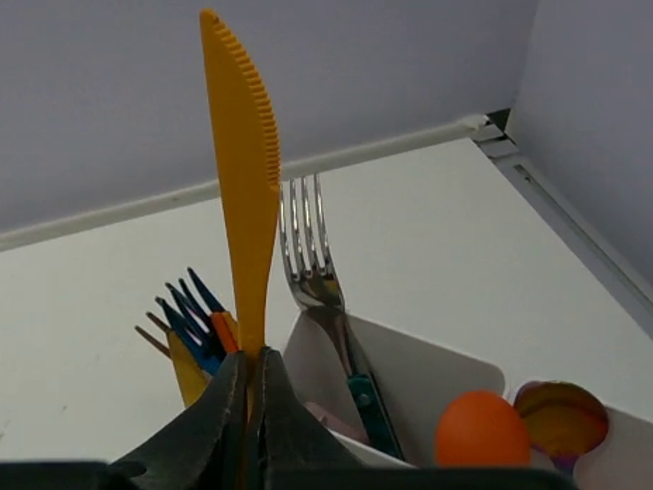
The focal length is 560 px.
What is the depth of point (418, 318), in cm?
40.9
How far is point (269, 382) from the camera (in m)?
0.117
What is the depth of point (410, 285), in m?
0.432
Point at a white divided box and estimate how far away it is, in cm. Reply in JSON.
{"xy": [652, 483], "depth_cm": 22.0}
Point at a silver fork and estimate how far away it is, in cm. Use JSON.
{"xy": [314, 283], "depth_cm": 24.5}
